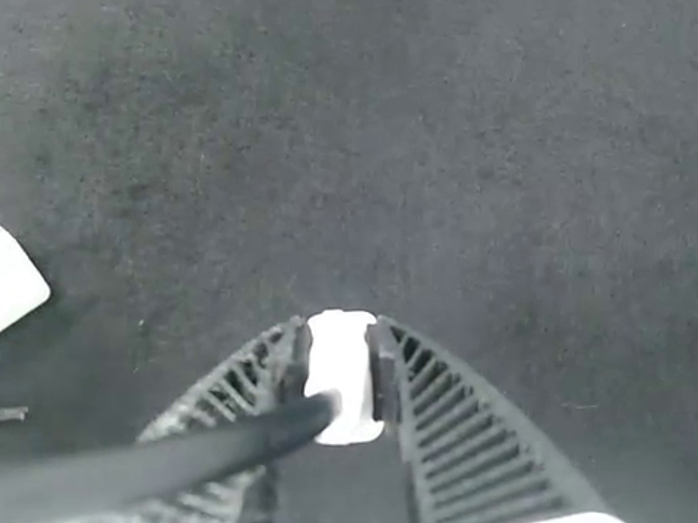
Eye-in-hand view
What's the distance from my viewpoint to the spot at pixel <620, 72>? I need it in millimeters. Just the number.
259
Checking: how far is the spot at pixel <327, 162> from the spot at pixel <31, 167>? I need it in millimeters. Just the number.
105
how far away is the spot at pixel <3, 207> from the camera in this shot
I need it in millimeters. Just the number.
240
Give the depth of the spot at pixel <82, 278> relative to the camera. I need it in millimeters. Just the number.
232
Please give distance of the spot at pixel <320, 180> from the spot at pixel <8, 115>. I need it in millimeters. Just the number.
117
I'd like the distance from the camera to the spot at pixel <327, 162>. I need it in millimeters. Just the number.
247
